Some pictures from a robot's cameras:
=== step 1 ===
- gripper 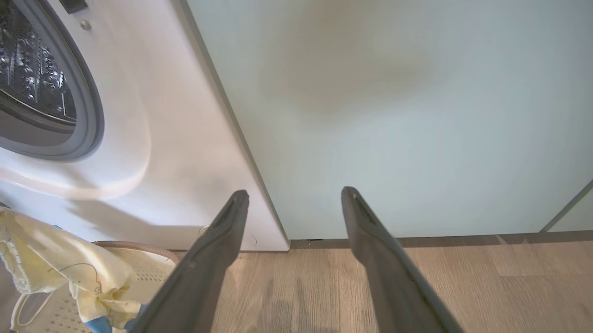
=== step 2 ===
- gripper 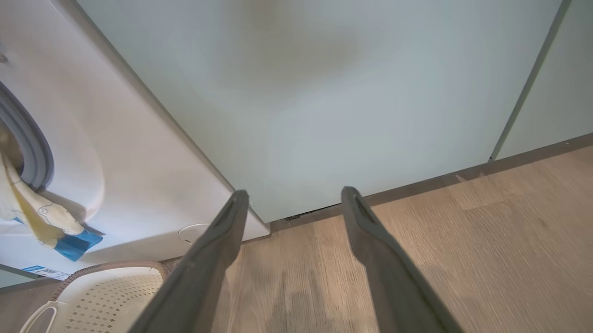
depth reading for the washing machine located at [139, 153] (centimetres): 27
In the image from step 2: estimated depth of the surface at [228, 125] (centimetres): 26
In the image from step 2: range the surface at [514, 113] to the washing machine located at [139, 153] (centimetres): 51
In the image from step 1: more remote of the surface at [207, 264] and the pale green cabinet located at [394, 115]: pale green cabinet located at [394, 115]
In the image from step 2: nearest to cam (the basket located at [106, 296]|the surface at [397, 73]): surface at [397, 73]
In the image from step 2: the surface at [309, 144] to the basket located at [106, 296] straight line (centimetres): 55
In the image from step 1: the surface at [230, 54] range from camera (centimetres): 19
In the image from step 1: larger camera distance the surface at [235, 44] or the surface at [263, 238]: surface at [263, 238]
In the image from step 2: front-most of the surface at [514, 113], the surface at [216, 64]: surface at [216, 64]
